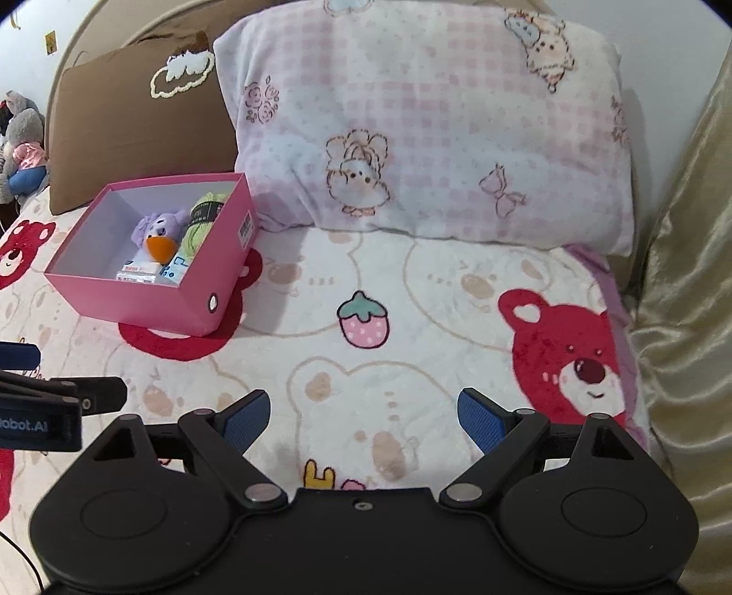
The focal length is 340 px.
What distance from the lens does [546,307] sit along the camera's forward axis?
0.42 meters

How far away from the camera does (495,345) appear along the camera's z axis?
395 mm

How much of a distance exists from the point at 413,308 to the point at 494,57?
380 millimetres

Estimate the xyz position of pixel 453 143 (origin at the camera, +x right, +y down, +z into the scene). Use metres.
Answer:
(0.126, -0.241, 0.419)

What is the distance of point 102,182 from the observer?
532 millimetres

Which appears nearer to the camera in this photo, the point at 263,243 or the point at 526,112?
the point at 526,112

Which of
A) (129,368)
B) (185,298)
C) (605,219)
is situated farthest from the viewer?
(605,219)

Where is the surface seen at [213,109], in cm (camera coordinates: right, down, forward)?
(-25.7, -35.7, 46.5)

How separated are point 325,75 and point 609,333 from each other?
546mm

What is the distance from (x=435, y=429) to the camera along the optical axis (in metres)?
0.34

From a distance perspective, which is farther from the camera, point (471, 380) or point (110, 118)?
point (110, 118)

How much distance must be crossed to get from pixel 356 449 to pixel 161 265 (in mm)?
385

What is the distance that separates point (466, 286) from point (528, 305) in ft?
0.30

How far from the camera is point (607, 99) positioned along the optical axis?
32.8 cm

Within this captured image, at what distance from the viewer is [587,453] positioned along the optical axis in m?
0.06

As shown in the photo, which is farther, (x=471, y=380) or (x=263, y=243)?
(x=263, y=243)

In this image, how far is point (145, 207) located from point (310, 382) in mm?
422

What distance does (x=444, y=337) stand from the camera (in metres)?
0.40

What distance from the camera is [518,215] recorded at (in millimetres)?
443

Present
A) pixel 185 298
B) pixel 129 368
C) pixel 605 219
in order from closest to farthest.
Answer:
pixel 185 298, pixel 129 368, pixel 605 219

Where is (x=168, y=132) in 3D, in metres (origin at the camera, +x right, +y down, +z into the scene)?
(-0.360, -0.341, 0.488)

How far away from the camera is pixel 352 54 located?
1.237ft

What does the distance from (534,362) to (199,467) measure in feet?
1.30
